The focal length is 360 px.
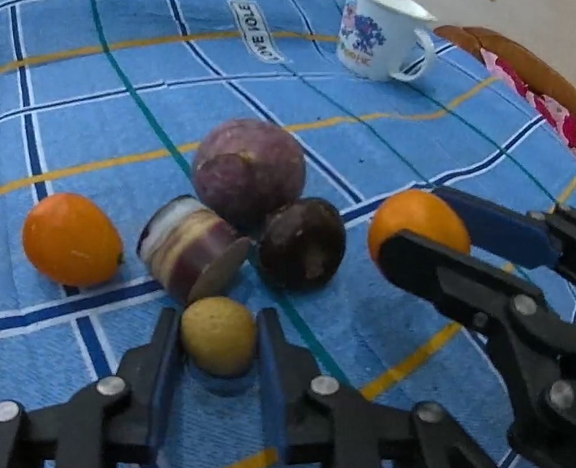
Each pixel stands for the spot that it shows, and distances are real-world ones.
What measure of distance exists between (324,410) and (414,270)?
0.163 ft

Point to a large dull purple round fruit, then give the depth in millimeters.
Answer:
(249,169), 132 millimeters

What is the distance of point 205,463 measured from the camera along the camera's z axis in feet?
0.313

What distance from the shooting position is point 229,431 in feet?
0.344

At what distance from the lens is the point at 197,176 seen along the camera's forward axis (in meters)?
0.142

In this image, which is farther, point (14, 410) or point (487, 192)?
point (487, 192)

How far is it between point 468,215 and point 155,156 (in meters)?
0.158

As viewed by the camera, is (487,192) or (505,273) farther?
(487,192)

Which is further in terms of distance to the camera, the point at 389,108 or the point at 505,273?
the point at 389,108

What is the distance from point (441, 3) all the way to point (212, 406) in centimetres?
287.9

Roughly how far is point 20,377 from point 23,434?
52 millimetres

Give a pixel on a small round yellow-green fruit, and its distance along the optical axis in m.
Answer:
(219, 335), 0.106 m

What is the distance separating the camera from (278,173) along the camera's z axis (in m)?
0.139

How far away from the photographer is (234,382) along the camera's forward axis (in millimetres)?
117

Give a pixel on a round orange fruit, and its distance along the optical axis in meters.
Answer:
(414, 218), 0.110 meters

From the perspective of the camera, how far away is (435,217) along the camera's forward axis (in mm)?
110

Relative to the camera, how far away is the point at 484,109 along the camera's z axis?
339mm

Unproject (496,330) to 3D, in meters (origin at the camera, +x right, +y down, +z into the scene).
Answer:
(0.055, 0.025, 0.078)

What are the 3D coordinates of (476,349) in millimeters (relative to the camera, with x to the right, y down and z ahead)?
(98, 57, 154)

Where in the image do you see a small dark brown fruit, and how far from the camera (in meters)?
(301, 242), 0.133 meters

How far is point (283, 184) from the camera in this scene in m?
0.142
